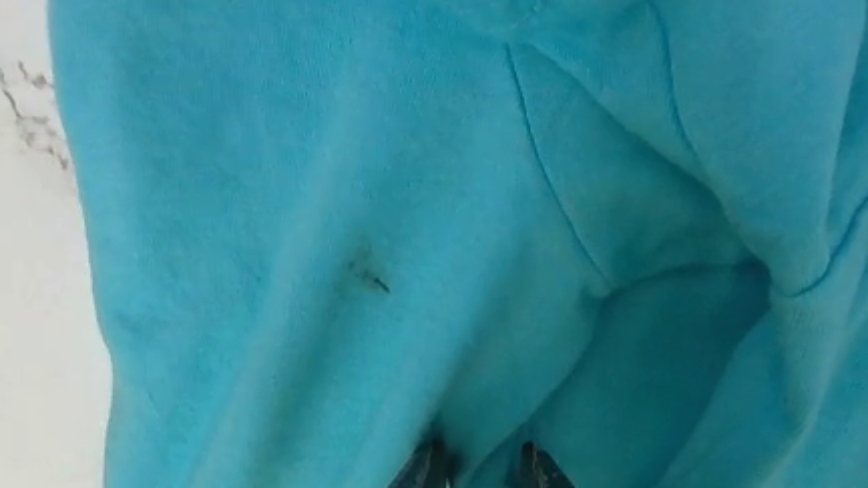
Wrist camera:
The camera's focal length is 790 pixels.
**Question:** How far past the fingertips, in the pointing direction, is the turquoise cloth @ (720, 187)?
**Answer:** Approximately 0.8cm.

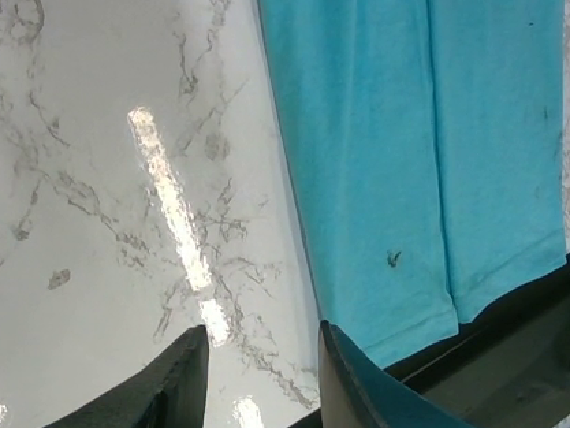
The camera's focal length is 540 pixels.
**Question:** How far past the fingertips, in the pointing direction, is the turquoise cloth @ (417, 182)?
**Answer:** Approximately 15.7cm.

